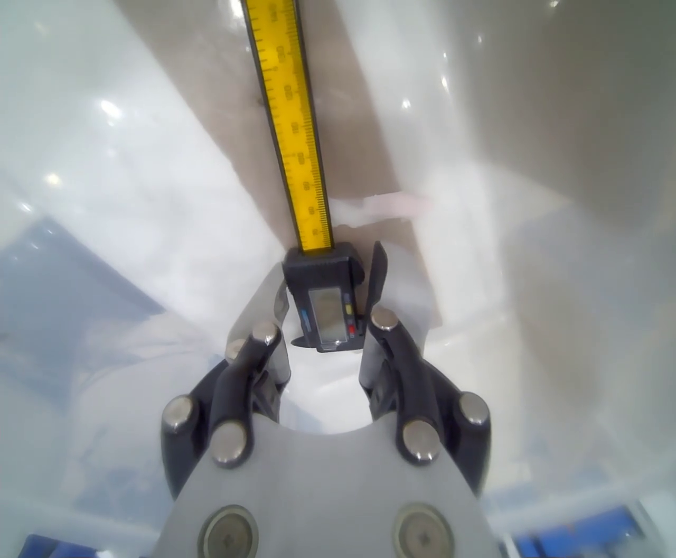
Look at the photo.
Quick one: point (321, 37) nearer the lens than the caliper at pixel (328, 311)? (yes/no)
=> yes
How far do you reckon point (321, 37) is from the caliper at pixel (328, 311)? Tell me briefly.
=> The 3D distance between point (321, 37) and the caliper at pixel (328, 311) comes to 0.103 meters.
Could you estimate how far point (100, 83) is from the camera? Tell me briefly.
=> Point (100, 83) is at a depth of 0.078 meters.
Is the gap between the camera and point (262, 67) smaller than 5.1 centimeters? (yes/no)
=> no
